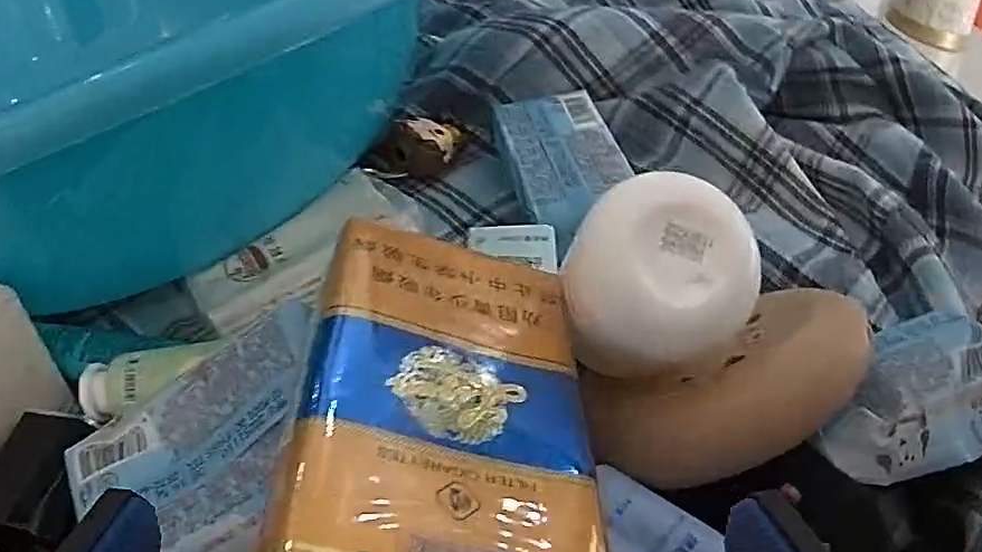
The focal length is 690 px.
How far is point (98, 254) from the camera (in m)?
0.19
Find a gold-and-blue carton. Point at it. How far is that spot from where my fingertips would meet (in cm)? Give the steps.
Where the fingertips would meet: pixel (442, 476), depth: about 13.1 cm
Gold-and-blue carton: pixel (434, 502), depth: about 10.2 cm
Ahead = object depth - fingertip depth = 10.2 - 13.1 = -2.9 cm
Right of the fingertips: about -0.1 cm
Down from the fingertips: about -0.4 cm
Straight-line distance = sqrt(ahead^2 + right^2 + down^2) = sqrt((-2.9)^2 + (-0.1)^2 + (-0.4)^2) = 2.9 cm
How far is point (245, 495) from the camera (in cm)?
13.1
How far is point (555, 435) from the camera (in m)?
0.12
